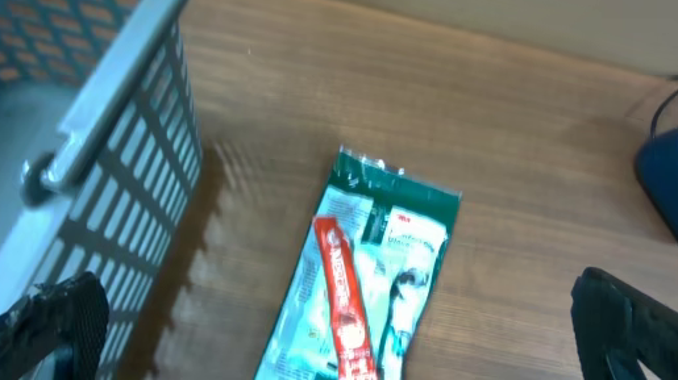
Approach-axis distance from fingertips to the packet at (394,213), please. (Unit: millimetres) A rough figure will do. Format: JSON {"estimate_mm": 288}
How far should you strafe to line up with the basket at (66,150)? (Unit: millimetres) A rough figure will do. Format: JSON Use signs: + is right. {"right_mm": -101}
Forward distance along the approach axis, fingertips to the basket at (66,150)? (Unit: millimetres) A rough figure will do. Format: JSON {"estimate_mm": 65}
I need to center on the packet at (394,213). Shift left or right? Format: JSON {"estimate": "right"}
